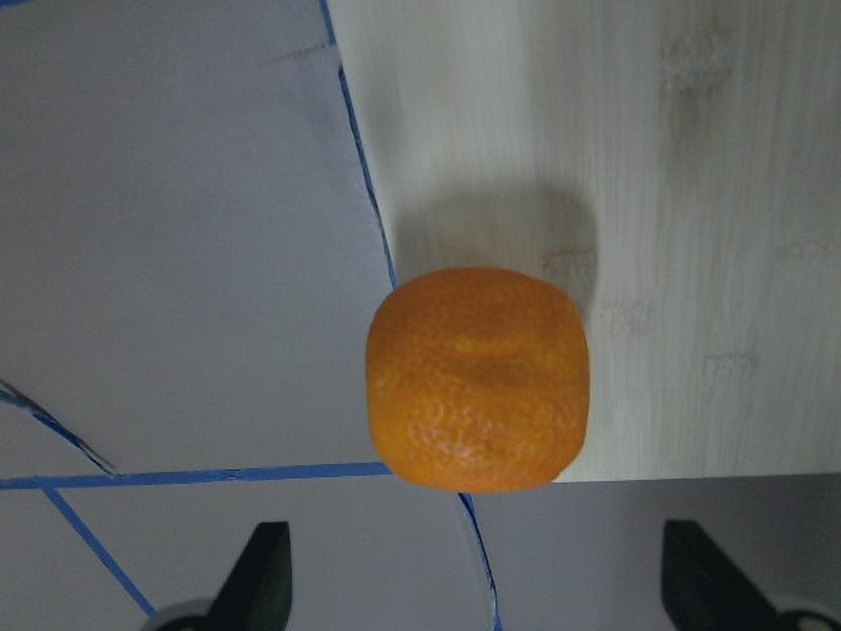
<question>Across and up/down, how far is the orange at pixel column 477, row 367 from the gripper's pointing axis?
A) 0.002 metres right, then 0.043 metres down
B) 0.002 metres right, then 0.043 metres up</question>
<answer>B</answer>
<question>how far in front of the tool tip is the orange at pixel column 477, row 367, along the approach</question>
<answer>0.013 metres</answer>
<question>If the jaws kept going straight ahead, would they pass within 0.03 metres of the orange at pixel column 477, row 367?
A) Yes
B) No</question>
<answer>B</answer>
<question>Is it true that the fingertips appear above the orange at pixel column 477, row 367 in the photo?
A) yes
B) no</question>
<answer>B</answer>
